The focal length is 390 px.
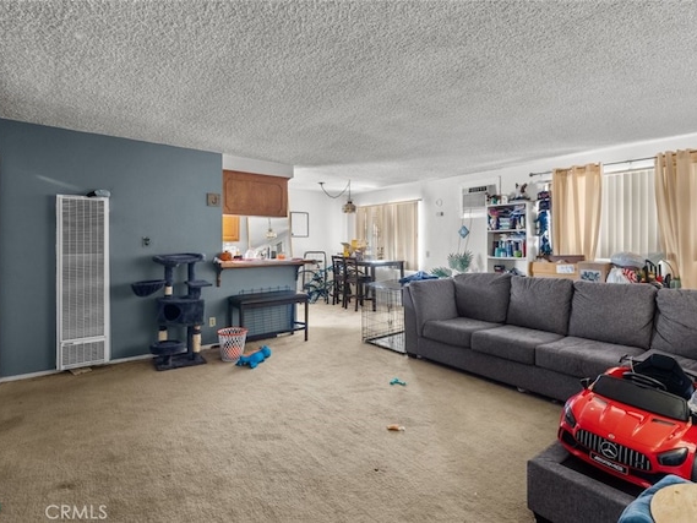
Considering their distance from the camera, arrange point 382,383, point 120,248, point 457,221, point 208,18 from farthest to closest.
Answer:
point 457,221 > point 120,248 > point 382,383 > point 208,18

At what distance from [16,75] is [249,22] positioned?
182 cm

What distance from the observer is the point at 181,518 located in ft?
5.72

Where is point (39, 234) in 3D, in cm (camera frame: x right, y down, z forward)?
(-288, -25, 369)

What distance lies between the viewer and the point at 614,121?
11.8 feet

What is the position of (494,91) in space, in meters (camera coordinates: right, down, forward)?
(1.10, -1.28, 2.88)

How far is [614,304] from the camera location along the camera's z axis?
301 centimetres

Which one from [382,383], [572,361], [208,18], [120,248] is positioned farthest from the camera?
[120,248]

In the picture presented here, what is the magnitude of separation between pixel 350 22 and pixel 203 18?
74 centimetres

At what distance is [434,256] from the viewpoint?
22.9 ft

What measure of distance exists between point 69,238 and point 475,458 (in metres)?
3.89

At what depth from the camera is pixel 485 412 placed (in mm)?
2756

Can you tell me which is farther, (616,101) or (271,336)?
(271,336)

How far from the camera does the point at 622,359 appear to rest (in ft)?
8.11

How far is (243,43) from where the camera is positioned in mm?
2200

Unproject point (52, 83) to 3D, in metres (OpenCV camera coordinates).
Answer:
(-2.08, -1.25, 2.78)

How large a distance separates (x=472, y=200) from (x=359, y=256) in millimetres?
2338

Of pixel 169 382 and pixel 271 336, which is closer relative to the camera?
pixel 169 382

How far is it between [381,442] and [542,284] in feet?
7.05

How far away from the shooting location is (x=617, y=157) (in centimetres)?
457

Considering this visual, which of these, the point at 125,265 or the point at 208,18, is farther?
the point at 125,265

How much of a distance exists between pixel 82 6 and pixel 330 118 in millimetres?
1969

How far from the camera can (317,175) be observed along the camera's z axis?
6373mm
